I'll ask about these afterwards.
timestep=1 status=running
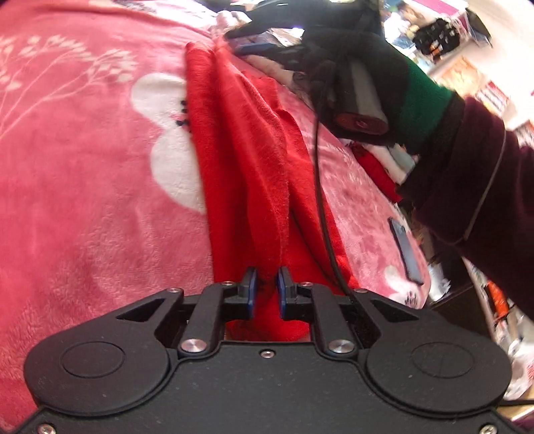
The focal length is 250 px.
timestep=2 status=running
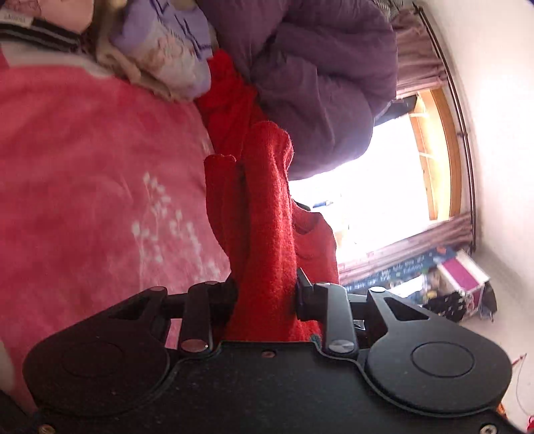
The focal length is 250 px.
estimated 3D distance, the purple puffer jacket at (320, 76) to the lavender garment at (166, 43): 46.7 cm.
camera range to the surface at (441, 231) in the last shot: 222.5 cm.
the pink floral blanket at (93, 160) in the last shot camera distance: 21.0 cm.
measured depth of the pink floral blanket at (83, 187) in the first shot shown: 11.4 cm.
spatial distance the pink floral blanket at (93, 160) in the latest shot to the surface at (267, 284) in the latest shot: 23.3 cm.
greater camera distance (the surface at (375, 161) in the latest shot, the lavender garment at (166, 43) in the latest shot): The surface at (375, 161) in the latest shot.
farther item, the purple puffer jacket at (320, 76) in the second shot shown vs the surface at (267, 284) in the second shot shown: The purple puffer jacket at (320, 76) in the second shot shown.
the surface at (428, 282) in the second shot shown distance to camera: 207.1 cm.
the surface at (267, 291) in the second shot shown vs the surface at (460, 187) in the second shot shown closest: The surface at (267, 291) in the second shot shown.
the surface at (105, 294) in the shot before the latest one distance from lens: 9.6 cm.
